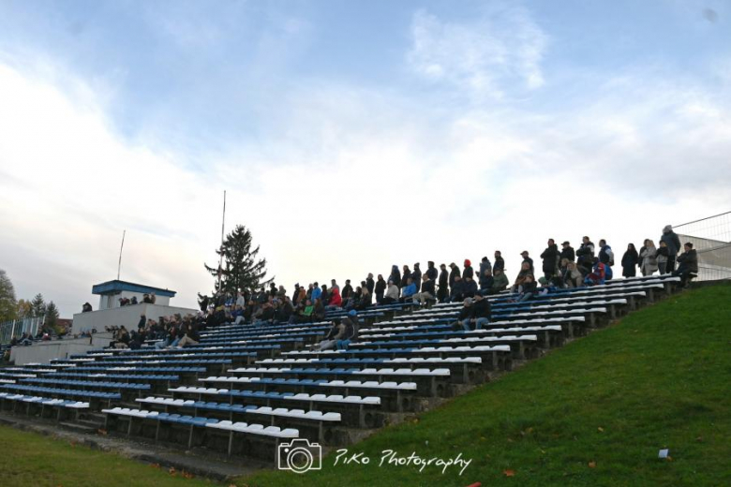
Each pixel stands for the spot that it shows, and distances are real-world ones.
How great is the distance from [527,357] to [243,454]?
533 cm

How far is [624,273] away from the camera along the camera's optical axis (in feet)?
54.3

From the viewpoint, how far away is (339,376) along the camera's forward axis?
1155 cm

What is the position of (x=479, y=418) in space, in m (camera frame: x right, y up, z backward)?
(1.58, -2.42, -8.43)

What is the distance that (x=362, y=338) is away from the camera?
1508 cm

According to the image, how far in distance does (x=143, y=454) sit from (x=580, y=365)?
24.0 feet

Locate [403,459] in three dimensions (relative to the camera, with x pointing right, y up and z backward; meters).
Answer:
(0.48, -2.75, -7.74)

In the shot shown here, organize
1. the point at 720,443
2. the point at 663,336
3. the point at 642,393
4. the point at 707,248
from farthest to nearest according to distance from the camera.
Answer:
1. the point at 707,248
2. the point at 663,336
3. the point at 642,393
4. the point at 720,443

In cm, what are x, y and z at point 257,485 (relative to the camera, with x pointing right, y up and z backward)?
(-134, -301, -755)

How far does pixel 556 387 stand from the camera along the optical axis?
9055 millimetres

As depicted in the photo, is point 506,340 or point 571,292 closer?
point 506,340

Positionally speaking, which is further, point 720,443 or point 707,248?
point 707,248

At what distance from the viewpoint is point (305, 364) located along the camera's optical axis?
1335cm

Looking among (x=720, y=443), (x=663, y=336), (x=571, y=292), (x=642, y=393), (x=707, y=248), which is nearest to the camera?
(x=720, y=443)

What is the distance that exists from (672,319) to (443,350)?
433 centimetres

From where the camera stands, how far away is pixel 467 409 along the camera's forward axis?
907cm

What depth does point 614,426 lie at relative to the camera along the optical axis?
7.08 metres

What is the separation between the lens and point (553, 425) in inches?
294

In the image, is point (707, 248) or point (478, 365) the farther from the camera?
point (707, 248)

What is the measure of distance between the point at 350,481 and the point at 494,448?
1763mm

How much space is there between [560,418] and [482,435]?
101cm

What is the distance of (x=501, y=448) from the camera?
722 cm

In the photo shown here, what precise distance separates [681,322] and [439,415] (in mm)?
5143
